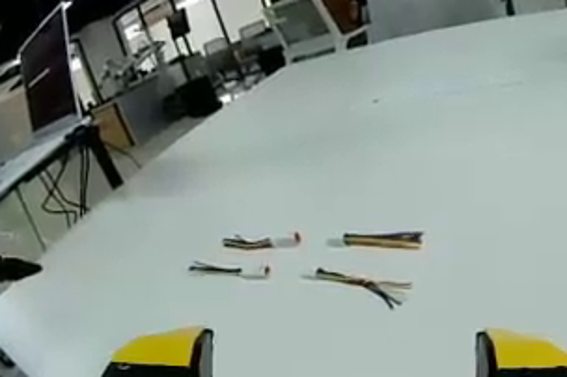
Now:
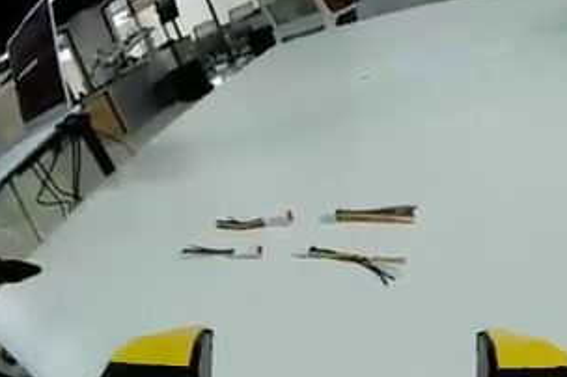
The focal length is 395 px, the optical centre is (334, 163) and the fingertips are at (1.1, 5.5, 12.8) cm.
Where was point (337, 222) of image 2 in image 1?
[345, 246]
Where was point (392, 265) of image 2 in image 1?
[398, 290]
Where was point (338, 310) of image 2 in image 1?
[344, 332]
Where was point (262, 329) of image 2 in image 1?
[267, 348]
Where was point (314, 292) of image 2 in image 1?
[319, 313]
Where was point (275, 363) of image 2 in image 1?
out of view
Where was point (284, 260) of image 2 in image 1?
[291, 281]
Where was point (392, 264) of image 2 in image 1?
[398, 288]
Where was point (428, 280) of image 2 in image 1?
[433, 302]
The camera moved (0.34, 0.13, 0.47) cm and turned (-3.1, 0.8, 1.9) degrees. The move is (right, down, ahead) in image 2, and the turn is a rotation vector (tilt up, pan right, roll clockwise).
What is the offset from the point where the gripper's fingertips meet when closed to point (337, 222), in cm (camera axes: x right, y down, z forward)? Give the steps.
In image 1: (345, 246)
Lens distortion: small
With the camera's turn undone = (345, 246) rotated by (3.1, -0.8, -1.9) degrees = (342, 224)
Shift in x = 342 − 337 = 5 px, too small to triangulate
Depth ≈ 33.0 cm
Right of the camera = (x − centre x) × depth ÷ focal length = (337 − 334) × 33.0 ÷ 395 = 0.3 cm
Down from the camera = (y − centre y) × depth ÷ focal length = (222 − 163) × 33.0 ÷ 395 = 4.9 cm
Offset = (right, down, depth) − fingertips = (0.3, 4.9, 33.0) − (1.1, 5.5, 12.8) = (-0.8, -0.6, 20.2) cm
Between the fingers? no
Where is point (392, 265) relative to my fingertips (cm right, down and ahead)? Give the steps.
In image 1: (398, 290)
Lens distortion: small
With the camera's turn undone = (398, 290) rotated by (3.1, -0.8, -1.9) degrees = (395, 265)
Shift in x = 395 − 392 = 3 px, too small to triangulate
Depth ≈ 26.5 cm
Right of the camera ≈ 4.0 cm
Down from the camera ≈ 7.1 cm
Offset = (right, down, depth) − fingertips = (4.0, 7.1, 26.5) − (1.1, 5.5, 12.8) = (2.9, 1.6, 13.7) cm
Between the fingers? no
